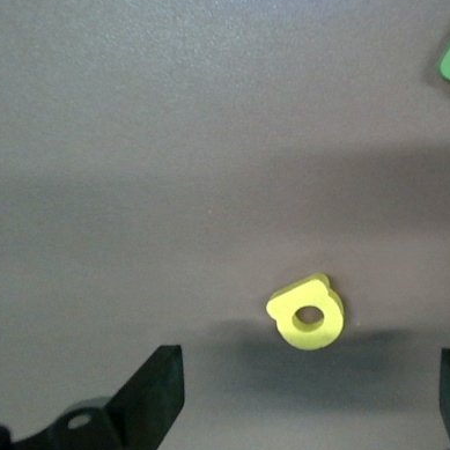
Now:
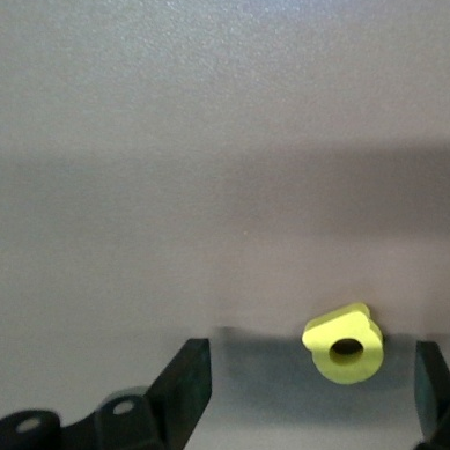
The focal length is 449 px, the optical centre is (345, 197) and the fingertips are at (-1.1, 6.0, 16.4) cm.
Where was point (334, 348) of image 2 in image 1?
[296, 316]
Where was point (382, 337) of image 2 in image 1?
[342, 304]
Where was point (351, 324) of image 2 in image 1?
[310, 292]
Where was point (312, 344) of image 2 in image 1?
[276, 312]
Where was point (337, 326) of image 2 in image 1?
[297, 295]
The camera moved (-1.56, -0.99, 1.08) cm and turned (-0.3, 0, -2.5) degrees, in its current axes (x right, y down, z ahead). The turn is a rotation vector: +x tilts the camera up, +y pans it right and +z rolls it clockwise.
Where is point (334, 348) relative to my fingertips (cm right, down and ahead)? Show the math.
In image 1: (296, 316)
Lens distortion: small
Corrected for the turn = (296, 316) rotated by (0.3, 0, 2.5) degrees = (291, 311)
Disparity in x = 291 − 334 = -43 px
Pixels from centre = 291 − 345 = -54 px
Depth = (focal length × move right − pixels from centre × move ahead) ÷ disparity = (449 × (-1.56) − (-54) × 1.08) ÷ (-43) = (-700.44 − (-58.32)) ÷ (-43) = -642.12 ÷ (-43) = 14.9 cm
Right of the camera = (x − centre x) × depth ÷ focal length = (334 − 345) × 14.9 ÷ 449 = -0.4 cm
Down from the camera = (y − centre y) × depth ÷ focal length = (348 − 197) × 14.9 ÷ 449 = 5.0 cm
Offset = (right, down, depth) − fingertips = (-0.4, 5.0, 14.9) − (-1.1, 6.0, 16.4) = (0.7, -1.0, -1.5) cm
If I closed now, would that point be between the fingertips? maybe
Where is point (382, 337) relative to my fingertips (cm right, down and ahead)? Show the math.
In image 1: (342, 304)
Lens distortion: small
Corrected for the turn = (342, 304) rotated by (0.3, 0, 2.5) degrees = (337, 301)
Disparity in x = 337 − 382 = -45 px
Pixels from centre = 337 − 345 = -8 px
Depth = (focal length × move right − pixels from centre × move ahead) ÷ disparity = (449 × (-1.56) − (-8) × 1.08) ÷ (-45) = (-700.44 − (-8.64)) ÷ (-45) = -691.8 ÷ (-45) = 15.4 cm
Right of the camera = (x − centre x) × depth ÷ focal length = (382 − 345) × 15.4 ÷ 449 = 1.3 cm
Down from the camera = (y − centre y) × depth ÷ focal length = (337 − 197) × 15.4 ÷ 449 = 4.8 cm
Offset = (right, down, depth) − fingertips = (1.3, 4.8, 15.4) − (-1.1, 6.0, 16.4) = (2.4, -1.2, -1.0) cm
If I closed now, would that point be between the fingertips? maybe
